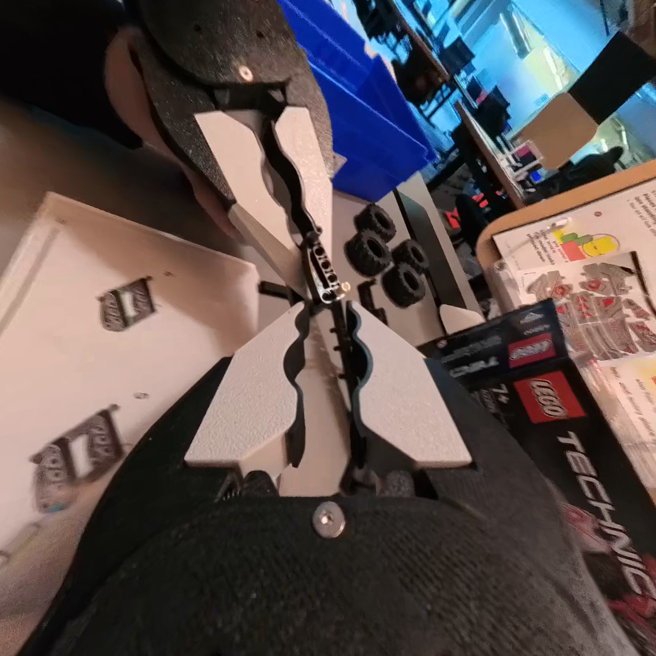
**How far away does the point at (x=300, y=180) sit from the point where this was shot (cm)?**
About 15.0 cm.

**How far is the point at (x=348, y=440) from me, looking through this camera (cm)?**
The depth is 21.7 cm.

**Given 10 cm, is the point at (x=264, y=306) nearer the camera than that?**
no

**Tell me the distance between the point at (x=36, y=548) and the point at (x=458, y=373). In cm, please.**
Looks like 26.6 cm.

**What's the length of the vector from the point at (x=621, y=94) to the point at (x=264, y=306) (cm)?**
Just about 194.9 cm.

